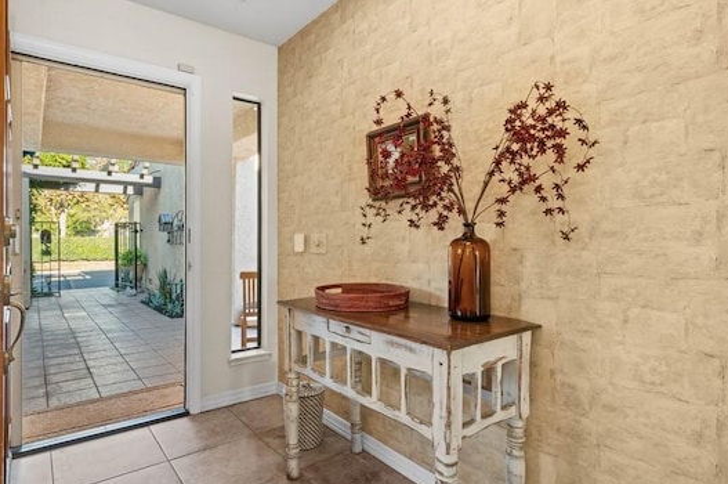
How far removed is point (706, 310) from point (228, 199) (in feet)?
8.35

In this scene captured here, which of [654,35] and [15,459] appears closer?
[654,35]

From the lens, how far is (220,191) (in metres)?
2.80

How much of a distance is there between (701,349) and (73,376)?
4.21 m

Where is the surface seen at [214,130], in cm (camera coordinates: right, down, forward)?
(-100, -75, 276)

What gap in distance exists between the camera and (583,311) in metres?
1.40

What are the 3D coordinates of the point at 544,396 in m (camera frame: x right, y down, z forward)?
(0.64, 0.55, 1.51)

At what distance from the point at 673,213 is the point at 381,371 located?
1408mm

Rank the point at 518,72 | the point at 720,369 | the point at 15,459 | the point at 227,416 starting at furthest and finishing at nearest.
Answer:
the point at 227,416 → the point at 15,459 → the point at 518,72 → the point at 720,369

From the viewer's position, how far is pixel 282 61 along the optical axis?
2.99 metres

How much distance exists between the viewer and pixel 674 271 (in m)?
1.20

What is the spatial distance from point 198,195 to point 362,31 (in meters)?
1.43

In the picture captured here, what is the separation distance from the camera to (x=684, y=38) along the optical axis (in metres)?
1.18

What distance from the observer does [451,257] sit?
5.10 ft

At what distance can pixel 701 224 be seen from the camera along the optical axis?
1.15m

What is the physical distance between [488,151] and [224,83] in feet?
6.47

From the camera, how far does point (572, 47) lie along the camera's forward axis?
142 cm

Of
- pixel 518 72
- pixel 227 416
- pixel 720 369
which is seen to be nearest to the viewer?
pixel 720 369

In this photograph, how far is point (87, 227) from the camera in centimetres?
1007

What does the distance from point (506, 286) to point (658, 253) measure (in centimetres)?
51

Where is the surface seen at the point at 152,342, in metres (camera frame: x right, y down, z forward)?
(-2.46, 1.16, 4.77)

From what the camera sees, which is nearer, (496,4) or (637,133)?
(637,133)
